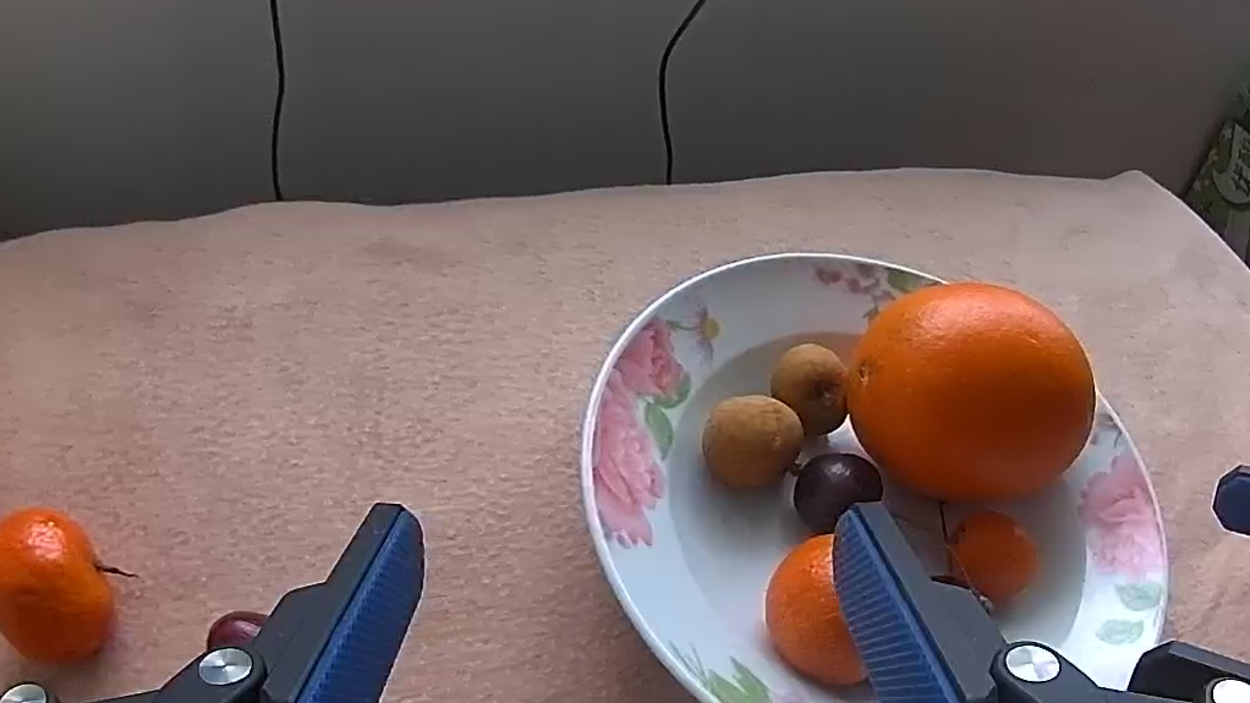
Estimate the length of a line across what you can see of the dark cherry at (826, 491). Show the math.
Real span ≈ 2.5 cm
Endpoints: (796, 511), (871, 462)
Apparent span = √((871 - 796)² + (511 - 462)²) = 90 px
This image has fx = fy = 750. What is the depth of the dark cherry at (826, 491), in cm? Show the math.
Distance from the camera = focal length × real span / apparent span = 750 × 2.5 / 90 = 20.8 cm
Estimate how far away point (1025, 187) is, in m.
0.382
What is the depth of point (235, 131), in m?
0.385
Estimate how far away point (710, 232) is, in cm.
30.8
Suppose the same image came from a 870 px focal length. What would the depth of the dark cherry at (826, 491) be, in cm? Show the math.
Distance from the camera = focal length × real span / apparent span = 870 × 2.5 / 90 = 24.2 cm
